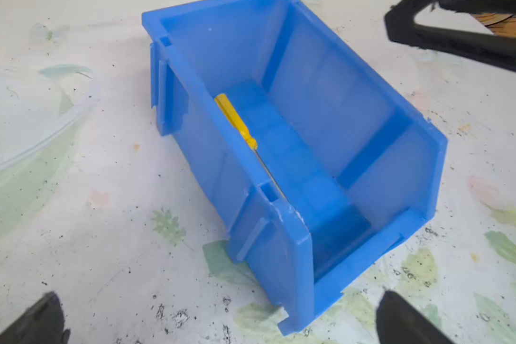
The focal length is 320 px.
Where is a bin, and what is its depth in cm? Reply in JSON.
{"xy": [334, 88], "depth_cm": 30.3}
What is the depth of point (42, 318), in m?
0.083
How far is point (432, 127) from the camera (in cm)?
24.3
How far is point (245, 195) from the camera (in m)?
0.201
